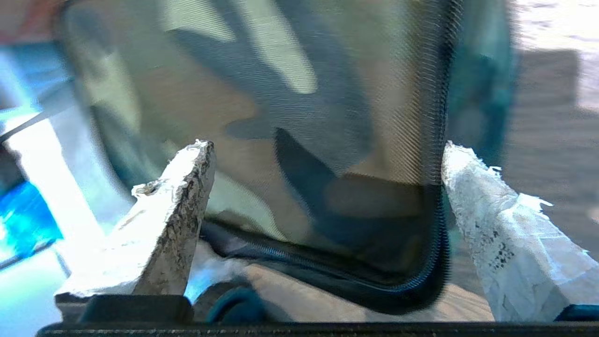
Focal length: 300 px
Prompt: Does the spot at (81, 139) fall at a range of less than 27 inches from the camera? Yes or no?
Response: no

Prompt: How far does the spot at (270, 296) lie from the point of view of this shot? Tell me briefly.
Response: About 22.6 inches.

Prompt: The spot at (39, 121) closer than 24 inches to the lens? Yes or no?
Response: no

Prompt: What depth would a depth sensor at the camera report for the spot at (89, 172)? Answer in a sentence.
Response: The depth is 36.5 inches.

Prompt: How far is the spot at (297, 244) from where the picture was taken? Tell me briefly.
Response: Approximately 8.4 inches.

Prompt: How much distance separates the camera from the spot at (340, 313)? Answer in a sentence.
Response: I'd estimate 18.4 inches.

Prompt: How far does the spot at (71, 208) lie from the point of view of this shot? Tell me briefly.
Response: About 49.6 inches from the camera.

